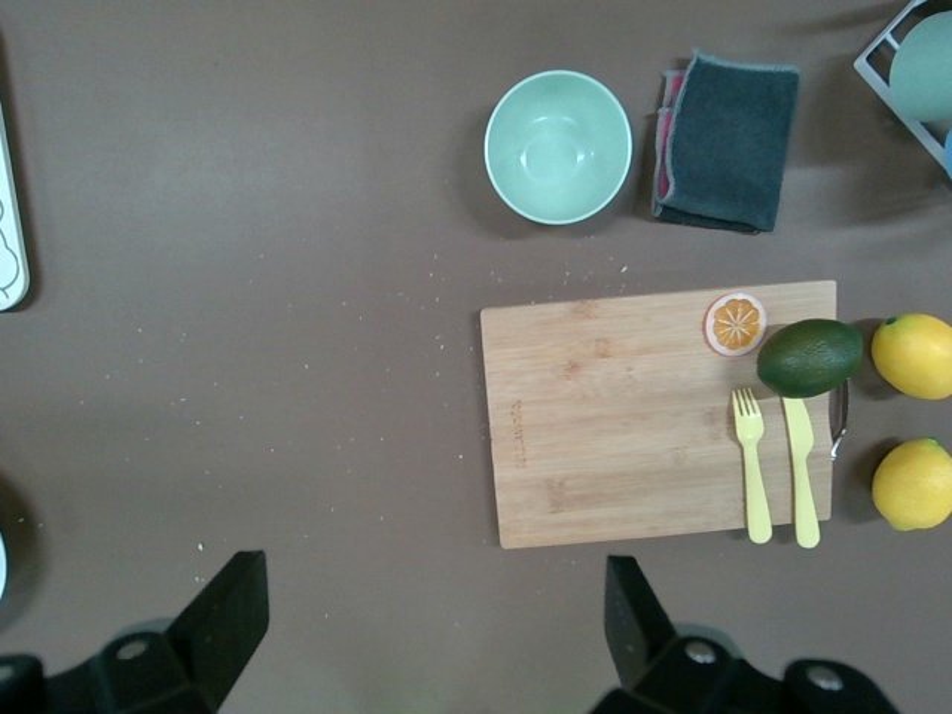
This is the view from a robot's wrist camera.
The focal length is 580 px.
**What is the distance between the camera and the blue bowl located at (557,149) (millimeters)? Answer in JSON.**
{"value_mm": 503}

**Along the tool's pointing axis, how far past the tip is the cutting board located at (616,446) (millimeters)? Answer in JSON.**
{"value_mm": 380}

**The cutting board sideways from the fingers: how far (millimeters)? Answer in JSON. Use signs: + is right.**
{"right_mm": 145}

